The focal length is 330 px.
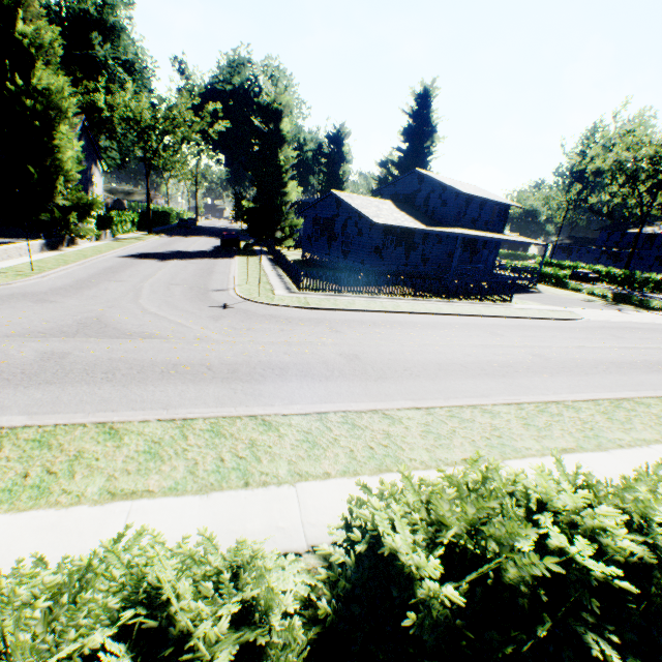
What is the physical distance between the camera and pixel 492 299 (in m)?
22.8

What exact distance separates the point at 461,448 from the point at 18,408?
8625 mm

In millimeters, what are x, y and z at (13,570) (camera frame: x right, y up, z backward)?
(-2797, -2112, -2920)

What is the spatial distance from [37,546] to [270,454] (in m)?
3.05

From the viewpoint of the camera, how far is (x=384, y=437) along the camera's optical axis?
661 centimetres

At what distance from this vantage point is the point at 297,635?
8.66 feet

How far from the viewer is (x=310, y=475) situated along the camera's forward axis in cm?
539

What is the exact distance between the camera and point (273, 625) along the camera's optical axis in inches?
107

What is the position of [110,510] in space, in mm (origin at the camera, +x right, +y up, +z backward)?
(-2922, -2374, -4379)

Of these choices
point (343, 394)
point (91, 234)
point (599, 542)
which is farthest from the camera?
point (91, 234)

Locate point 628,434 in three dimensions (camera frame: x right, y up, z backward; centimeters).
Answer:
(700, -245, -779)

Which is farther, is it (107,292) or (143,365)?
(107,292)

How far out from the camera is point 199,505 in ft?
15.1

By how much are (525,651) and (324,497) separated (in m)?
2.79

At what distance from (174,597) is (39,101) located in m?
29.4

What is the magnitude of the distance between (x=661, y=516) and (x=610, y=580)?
1.45 metres

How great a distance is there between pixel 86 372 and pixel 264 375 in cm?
414

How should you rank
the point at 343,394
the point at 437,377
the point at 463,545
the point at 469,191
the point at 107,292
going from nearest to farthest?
the point at 463,545
the point at 343,394
the point at 437,377
the point at 107,292
the point at 469,191

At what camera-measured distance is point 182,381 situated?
8.00 m

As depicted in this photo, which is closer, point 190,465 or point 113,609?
point 113,609

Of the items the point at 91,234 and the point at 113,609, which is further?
the point at 91,234

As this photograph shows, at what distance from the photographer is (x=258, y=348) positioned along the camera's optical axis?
10477mm

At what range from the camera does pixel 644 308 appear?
95.7 feet
